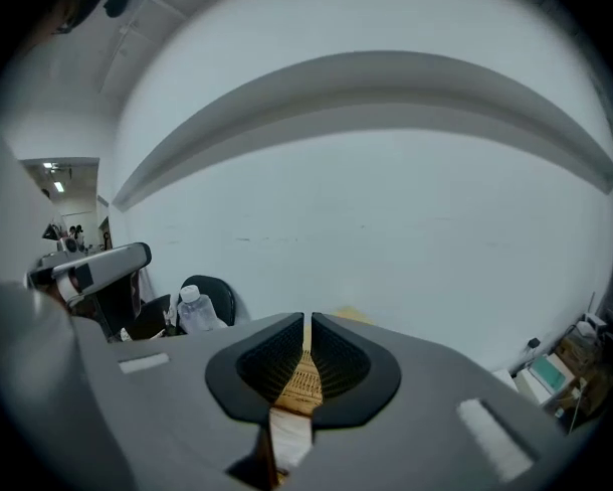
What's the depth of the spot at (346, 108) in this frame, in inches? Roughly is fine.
15 in
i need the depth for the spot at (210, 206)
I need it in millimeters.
610 mm
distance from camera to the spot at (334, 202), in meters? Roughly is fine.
0.45 m
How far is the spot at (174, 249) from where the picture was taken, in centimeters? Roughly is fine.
78 cm
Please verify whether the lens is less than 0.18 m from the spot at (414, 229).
nope
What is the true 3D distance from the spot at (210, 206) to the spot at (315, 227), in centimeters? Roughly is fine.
49 cm
